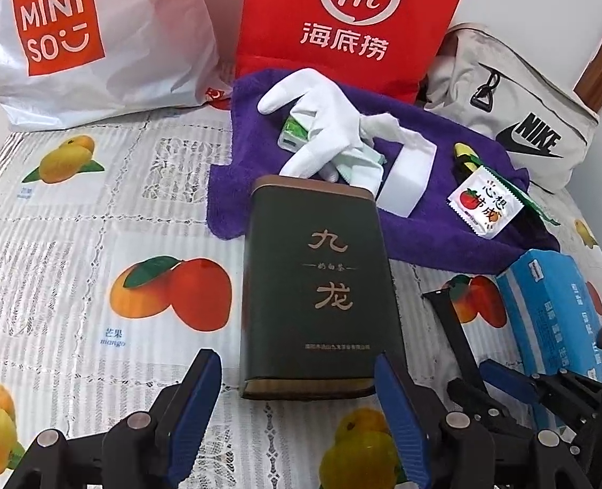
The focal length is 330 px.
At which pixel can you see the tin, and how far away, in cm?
(317,292), 15.4 cm

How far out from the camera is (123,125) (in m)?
0.286

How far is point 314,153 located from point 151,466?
0.224m

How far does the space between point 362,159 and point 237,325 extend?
159mm

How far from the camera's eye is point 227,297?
0.209 metres

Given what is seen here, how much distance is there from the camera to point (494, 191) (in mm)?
300

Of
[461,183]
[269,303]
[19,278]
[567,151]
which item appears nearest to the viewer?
[269,303]

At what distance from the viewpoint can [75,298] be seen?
0.591ft

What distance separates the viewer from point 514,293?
0.252 meters

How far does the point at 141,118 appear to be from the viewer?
29.7 centimetres

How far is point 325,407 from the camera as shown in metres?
0.181

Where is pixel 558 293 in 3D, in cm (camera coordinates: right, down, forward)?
(21.8, 3.6, 21.2)

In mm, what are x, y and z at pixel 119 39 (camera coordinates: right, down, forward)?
(-145, -171, 198)

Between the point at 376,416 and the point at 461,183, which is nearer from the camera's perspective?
the point at 376,416

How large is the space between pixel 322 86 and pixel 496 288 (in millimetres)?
246

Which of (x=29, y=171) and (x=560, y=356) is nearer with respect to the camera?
(x=560, y=356)

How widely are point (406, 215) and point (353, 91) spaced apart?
0.183 meters

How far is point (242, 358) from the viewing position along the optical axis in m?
0.138
